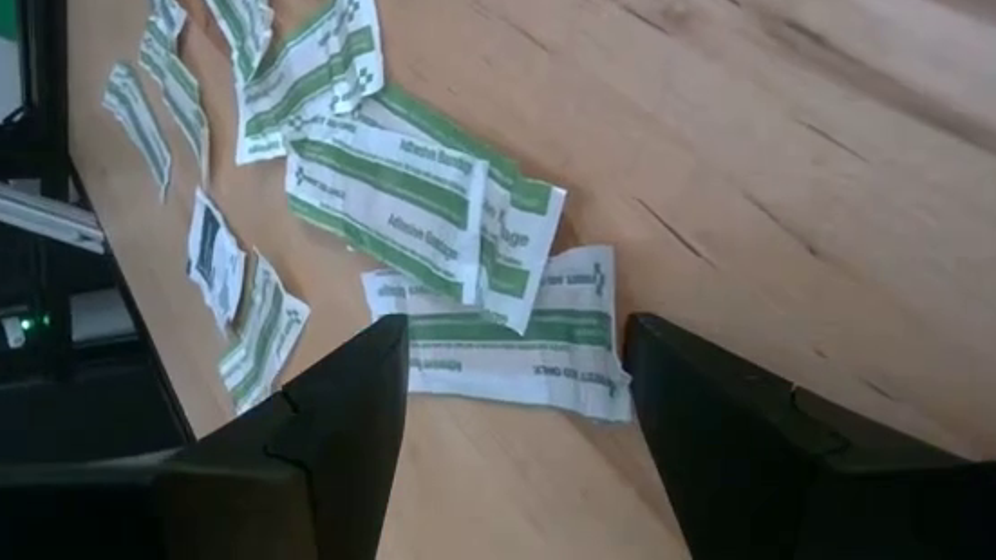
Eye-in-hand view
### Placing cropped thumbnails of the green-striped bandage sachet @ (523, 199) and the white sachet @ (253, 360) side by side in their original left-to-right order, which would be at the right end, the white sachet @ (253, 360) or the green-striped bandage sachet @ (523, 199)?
the green-striped bandage sachet

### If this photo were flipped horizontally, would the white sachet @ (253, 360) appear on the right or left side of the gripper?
right

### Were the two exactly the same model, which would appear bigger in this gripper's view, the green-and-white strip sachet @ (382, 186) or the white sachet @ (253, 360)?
the green-and-white strip sachet

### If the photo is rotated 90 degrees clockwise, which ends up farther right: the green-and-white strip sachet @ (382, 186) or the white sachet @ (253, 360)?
the green-and-white strip sachet

